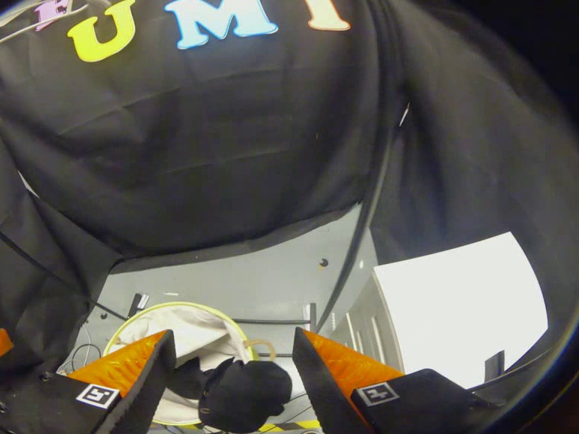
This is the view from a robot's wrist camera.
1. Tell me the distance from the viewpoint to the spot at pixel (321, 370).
0.093 meters.
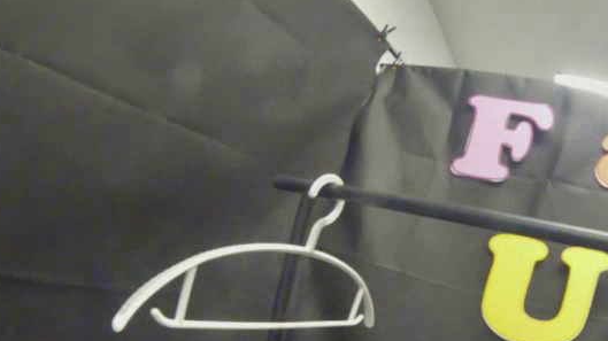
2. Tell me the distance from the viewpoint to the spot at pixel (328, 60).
1.326 meters.
